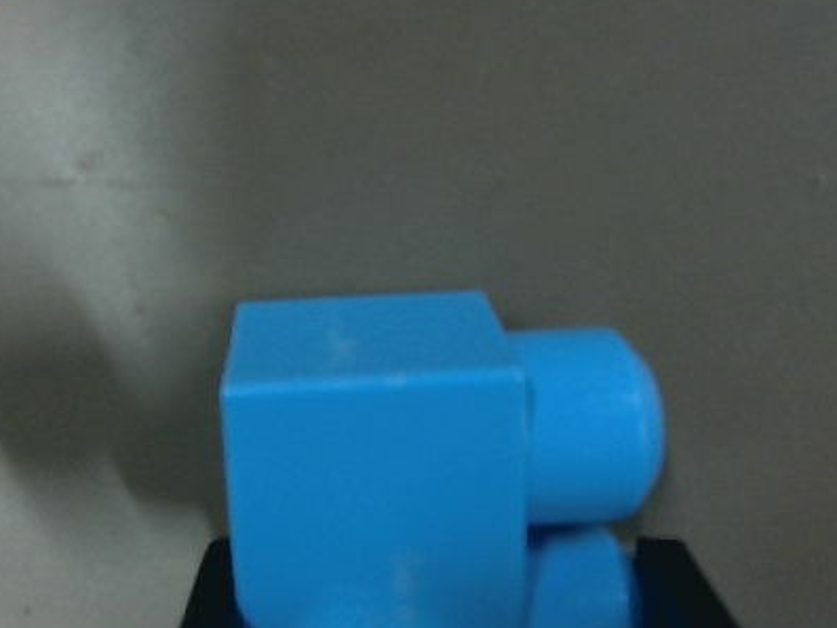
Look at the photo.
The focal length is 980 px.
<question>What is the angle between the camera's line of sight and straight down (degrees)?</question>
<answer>Approximately 22°.</answer>
